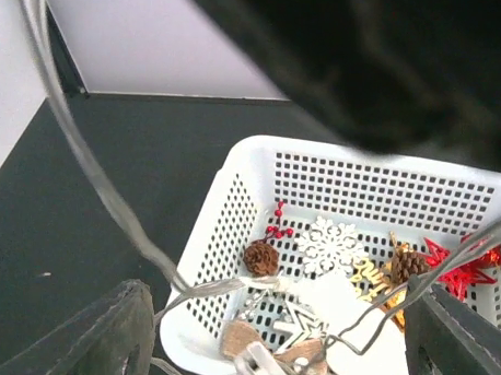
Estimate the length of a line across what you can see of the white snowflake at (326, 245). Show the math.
Real size ≈ 7.6 cm
Endpoints: (299, 245), (362, 245)
Apparent size = 362 − 299 = 63 px
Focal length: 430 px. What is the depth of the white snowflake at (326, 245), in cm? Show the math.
Distance from the camera = focal length × real size / apparent size = 430 × 7.6 / 63 = 51.9 cm
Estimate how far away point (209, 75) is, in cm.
75.2
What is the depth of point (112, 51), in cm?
73.1
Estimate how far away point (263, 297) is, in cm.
47.9
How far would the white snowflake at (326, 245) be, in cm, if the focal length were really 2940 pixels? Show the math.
Distance from the camera = focal length × real size / apparent size = 2940 × 7.6 / 63 = 354.7 cm
